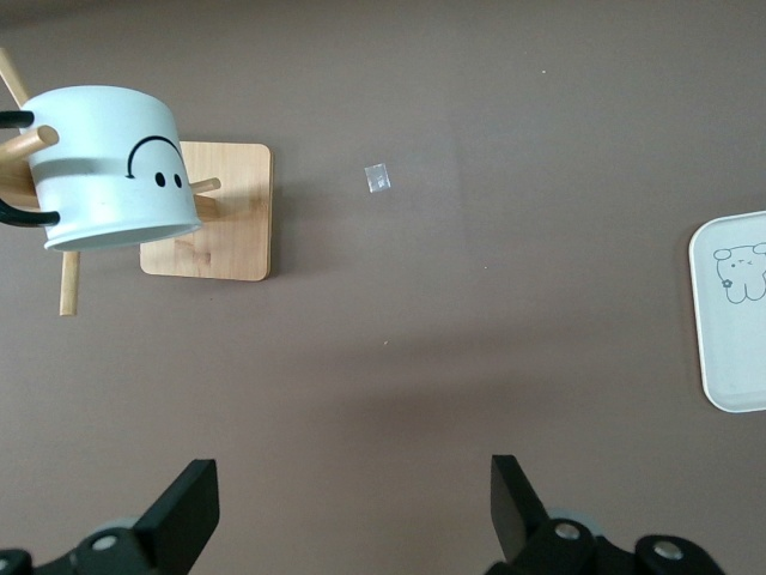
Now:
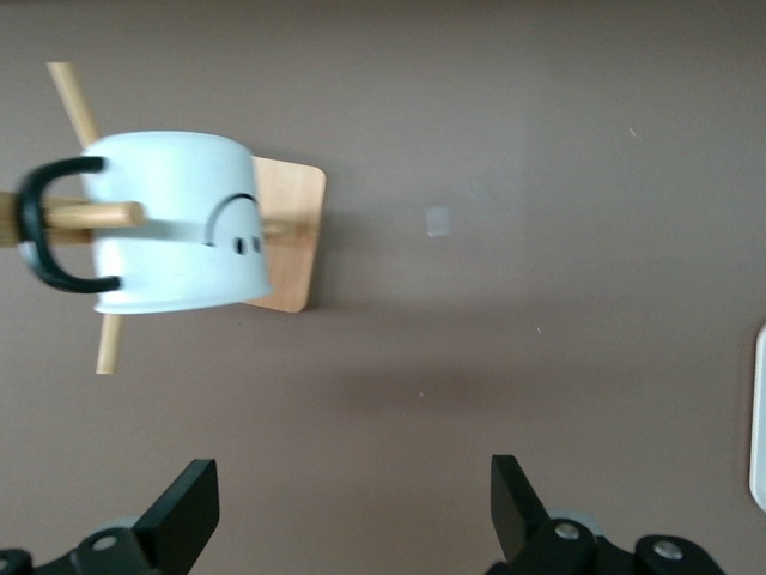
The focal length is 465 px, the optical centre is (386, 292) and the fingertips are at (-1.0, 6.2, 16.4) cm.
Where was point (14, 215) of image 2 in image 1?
out of view
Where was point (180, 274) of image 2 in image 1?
[106, 203]
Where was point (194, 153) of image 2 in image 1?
[111, 102]
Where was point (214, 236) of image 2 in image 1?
[134, 169]
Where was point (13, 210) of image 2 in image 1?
out of view
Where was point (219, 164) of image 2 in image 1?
[135, 111]
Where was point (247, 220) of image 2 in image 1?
[167, 160]
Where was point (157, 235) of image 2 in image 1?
[84, 171]
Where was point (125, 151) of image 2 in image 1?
[49, 104]
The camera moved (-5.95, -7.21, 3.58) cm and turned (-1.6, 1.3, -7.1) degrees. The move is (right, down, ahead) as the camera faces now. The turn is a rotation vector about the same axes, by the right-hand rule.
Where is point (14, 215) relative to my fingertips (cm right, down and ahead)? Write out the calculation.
Match in image 1: out of view, so can't triangulate
Estimated depth ≈ 20.1 cm
Right of the camera ≈ -16.3 cm
Down from the camera ≈ -3.4 cm
From the fingertips = (right, down, depth) - fingertips = (-16.3, -3.4, 20.1) - (-1.0, 6.2, 16.4) = (-15.3, -9.6, 3.7) cm
Between the fingers? no
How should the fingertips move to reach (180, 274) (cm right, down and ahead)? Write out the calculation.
Match in image 1: (106, 203)
Lens distortion: small
Corrected for the turn = (106, 203) rotated by (1.6, -1.3, 7.1) degrees = (104, 153)
Disparity in y = 153 - 274 = -121 px
Pixels from centre = 153 - 292 = -139 px
Depth = (focal length * move down - pixels from centre * move ahead) / disparity = (465 * (-7.21) - (-139) * 3.58) / (-121) = (-3352.65 - (-497.62)) / (-121) = -2855.03 / (-121) = 23.6 cm
Right of the camera = (x - centre x) * depth / focal length = (180 - 386) * 23.6 / 465 = -10.5 cm
Down from the camera = (y - centre y) * depth / focal length = (274 - 292) * 23.6 / 465 = -0.9 cm
From the fingertips = (right, down, depth) - fingertips = (-10.5, -0.9, 23.6) - (-1.0, 6.2, 16.4) = (-9.5, -7.1, 7.2) cm
Between the fingers? no
